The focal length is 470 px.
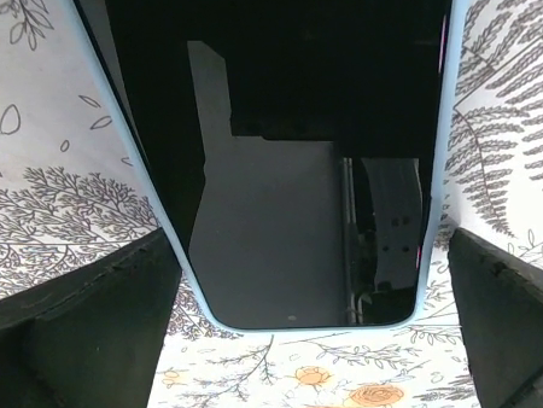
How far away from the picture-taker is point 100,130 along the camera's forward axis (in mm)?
127

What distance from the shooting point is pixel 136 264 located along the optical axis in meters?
0.117

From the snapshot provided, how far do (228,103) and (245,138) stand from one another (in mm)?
10

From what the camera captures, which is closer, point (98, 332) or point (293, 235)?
point (98, 332)

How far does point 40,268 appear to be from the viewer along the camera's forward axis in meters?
0.177

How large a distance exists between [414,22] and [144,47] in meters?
0.057

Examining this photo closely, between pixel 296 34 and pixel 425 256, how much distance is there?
7.7cm

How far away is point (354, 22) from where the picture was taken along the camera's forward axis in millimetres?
92

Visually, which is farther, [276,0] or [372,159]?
[372,159]

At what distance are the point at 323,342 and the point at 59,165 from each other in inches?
4.94

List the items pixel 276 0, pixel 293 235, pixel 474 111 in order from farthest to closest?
pixel 293 235 → pixel 474 111 → pixel 276 0

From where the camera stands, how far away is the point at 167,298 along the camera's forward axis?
140 mm

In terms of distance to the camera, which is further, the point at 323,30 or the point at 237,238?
the point at 237,238

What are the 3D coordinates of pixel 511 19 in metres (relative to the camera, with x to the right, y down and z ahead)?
(0.051, -0.040, 0.094)

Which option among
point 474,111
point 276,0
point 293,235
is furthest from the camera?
point 293,235

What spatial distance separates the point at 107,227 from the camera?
157 mm

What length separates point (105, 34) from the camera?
10.0 cm

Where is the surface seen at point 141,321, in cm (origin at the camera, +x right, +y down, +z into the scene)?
(-3.1, 2.9, 12.0)

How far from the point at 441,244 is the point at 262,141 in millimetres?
73

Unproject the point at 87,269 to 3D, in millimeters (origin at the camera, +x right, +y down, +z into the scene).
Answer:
(-40, 14, 109)

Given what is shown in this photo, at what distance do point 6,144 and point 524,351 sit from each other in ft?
0.451

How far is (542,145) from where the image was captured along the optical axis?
117 millimetres

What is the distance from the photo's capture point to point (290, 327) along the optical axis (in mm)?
169
